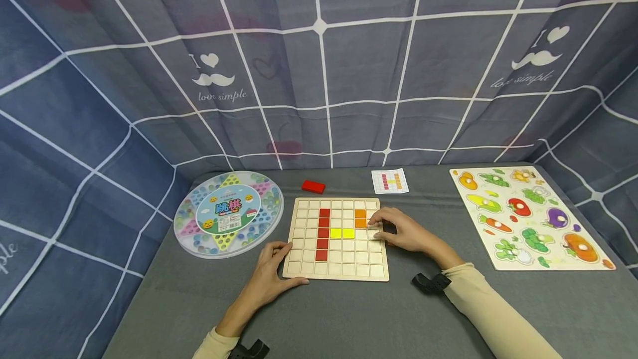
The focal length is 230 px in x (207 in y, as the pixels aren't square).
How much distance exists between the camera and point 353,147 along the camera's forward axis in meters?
0.629

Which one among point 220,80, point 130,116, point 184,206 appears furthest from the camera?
point 184,206

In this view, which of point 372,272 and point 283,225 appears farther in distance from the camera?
point 283,225

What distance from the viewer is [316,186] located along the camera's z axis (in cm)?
64.2

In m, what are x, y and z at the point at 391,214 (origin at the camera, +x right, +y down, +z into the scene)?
(0.151, 0.085, 0.494)

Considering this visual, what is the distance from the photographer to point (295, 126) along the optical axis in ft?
1.885

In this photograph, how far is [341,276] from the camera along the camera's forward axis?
0.481m

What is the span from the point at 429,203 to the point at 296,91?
440 mm

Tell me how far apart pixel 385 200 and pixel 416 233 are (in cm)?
16.8

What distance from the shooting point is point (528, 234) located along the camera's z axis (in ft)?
1.654

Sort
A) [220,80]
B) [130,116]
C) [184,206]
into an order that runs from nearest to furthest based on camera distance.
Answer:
1. [220,80]
2. [130,116]
3. [184,206]

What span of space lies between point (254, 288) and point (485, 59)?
642mm

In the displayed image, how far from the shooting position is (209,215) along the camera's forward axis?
0.592 m

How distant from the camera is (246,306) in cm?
40.5

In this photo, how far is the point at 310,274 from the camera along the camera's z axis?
486mm

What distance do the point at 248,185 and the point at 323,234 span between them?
0.887ft

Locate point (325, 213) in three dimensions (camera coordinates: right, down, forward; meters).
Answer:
(0.011, 0.097, 0.585)

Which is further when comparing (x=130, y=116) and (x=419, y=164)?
(x=419, y=164)

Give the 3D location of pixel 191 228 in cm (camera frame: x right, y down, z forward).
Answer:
(-32.6, 13.8, 57.5)

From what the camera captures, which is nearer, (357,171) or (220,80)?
(220,80)

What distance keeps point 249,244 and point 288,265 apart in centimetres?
11.2

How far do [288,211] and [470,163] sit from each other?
0.543 metres

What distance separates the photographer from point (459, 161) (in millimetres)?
662
